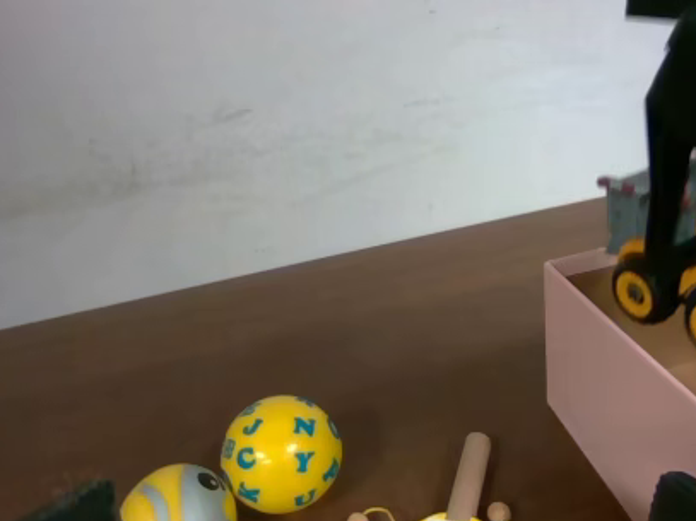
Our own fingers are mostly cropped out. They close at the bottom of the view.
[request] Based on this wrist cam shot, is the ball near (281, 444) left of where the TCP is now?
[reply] yes
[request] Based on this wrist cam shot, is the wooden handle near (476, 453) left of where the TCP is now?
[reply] no
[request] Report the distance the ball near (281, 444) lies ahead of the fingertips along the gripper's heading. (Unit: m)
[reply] I'd say 0.151 meters.
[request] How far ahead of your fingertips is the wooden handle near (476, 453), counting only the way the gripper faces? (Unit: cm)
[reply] 17.4 centimeters along the approach axis.
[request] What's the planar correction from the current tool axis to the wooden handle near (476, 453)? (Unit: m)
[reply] You'd move 0.048 meters to the right and 0.138 meters down.
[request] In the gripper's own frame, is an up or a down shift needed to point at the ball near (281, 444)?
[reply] For pointing at the ball near (281, 444), the required vertical shift in the gripper's frame is down.
